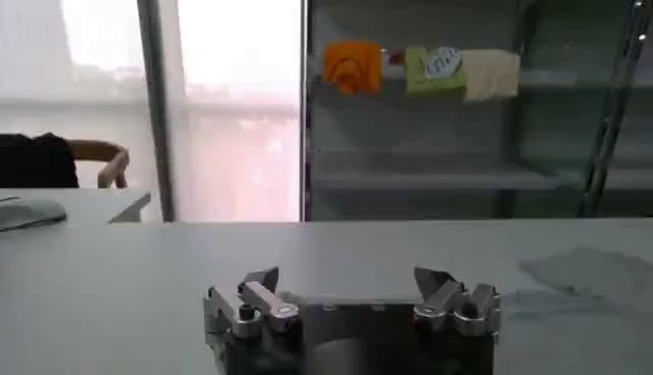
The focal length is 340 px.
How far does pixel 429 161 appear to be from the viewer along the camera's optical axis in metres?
1.383

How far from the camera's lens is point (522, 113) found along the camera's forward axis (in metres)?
1.428

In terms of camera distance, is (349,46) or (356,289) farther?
(349,46)

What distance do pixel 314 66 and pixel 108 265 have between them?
2.704ft

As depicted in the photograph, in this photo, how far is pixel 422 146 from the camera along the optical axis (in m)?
1.521

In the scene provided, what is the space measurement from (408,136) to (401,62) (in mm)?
448

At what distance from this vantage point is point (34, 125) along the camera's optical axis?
160.9 cm

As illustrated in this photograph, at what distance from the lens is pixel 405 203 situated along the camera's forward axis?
61.00 inches

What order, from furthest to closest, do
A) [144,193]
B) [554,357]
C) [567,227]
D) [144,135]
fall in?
[144,135], [144,193], [567,227], [554,357]

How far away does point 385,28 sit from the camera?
1.395m

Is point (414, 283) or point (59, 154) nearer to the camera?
point (414, 283)

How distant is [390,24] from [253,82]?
2.165 feet

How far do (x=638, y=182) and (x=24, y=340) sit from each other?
1747 millimetres

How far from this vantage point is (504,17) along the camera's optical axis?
142.1 centimetres

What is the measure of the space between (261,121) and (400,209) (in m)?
0.782

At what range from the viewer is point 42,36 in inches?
59.21

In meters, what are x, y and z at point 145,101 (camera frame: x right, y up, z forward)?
(-0.876, 0.434, 1.609)

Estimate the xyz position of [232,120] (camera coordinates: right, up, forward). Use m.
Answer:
(-0.463, 0.344, 1.630)

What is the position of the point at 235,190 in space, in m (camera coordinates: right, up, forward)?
(-0.474, 0.008, 1.727)

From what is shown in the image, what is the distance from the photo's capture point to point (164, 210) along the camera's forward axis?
1.744 m

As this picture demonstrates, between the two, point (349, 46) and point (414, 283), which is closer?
point (414, 283)

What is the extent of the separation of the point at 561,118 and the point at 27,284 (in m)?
1.604

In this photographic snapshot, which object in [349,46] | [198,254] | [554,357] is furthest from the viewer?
[349,46]
